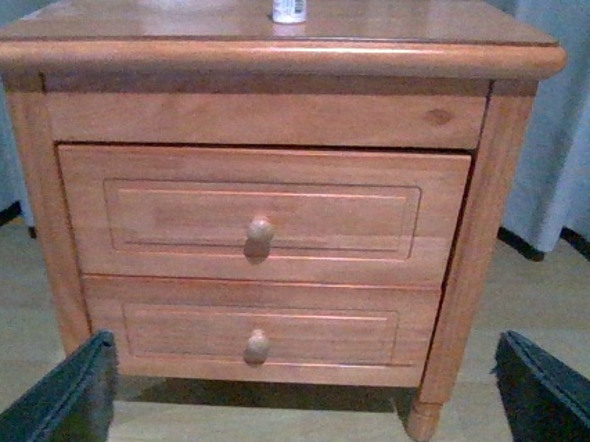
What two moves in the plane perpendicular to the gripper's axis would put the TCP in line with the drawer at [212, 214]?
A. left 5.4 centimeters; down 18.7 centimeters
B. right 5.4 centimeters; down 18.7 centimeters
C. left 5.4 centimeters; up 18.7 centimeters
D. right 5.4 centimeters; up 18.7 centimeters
A. left 5.4 centimeters; down 18.7 centimeters
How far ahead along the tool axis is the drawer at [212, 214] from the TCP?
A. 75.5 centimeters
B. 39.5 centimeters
B. 39.5 centimeters
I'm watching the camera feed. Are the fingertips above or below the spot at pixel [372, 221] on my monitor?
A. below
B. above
A. below
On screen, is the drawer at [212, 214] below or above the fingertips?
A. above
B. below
A. above
